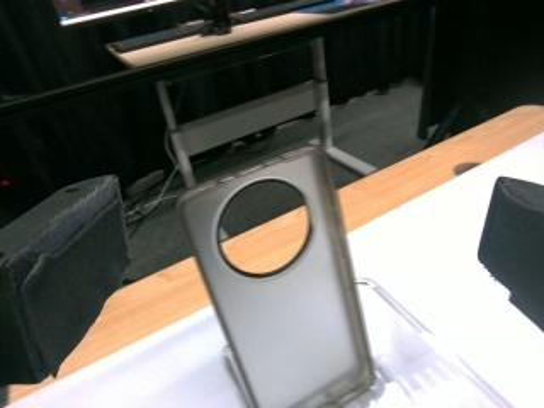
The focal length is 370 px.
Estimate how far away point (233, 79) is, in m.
1.959
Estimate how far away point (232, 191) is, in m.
0.171
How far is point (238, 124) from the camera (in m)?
1.739
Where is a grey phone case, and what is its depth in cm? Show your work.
Pixel: (289, 310)
Endpoints: (217, 314), (350, 266)
Span in pixels = √((350 - 217)² + (314 - 266)²) = 141 px
Actual span ≈ 8.0 cm
Depth = focal length · actual span / span in pixels = 370 · 8.0 / 141 = 21.0 cm
